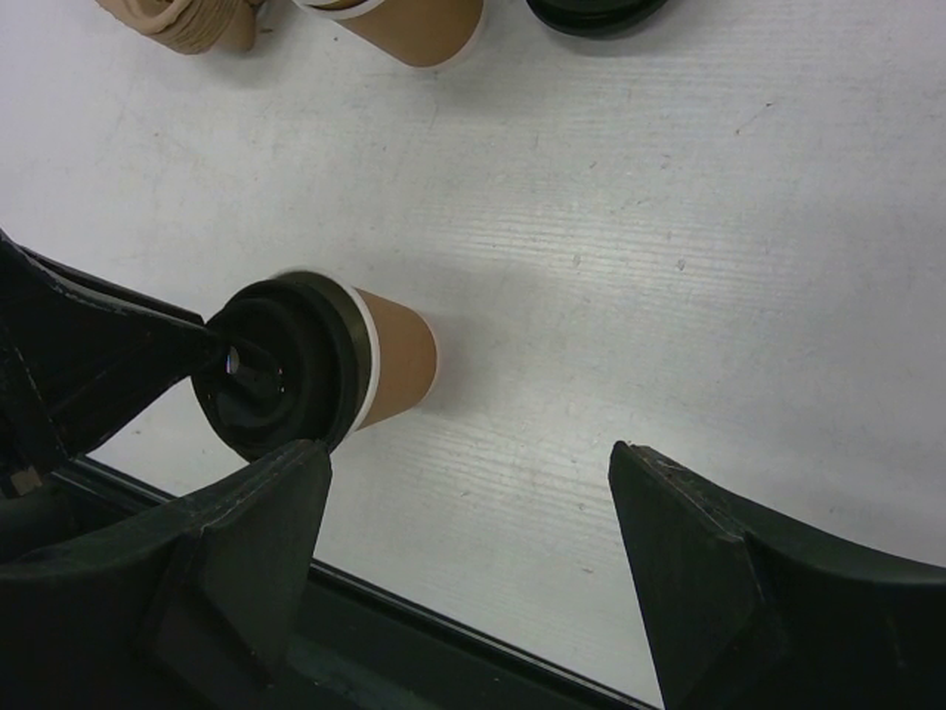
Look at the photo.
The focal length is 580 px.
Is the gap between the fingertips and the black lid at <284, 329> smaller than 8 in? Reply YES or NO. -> YES
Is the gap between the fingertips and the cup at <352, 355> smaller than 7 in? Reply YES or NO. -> YES
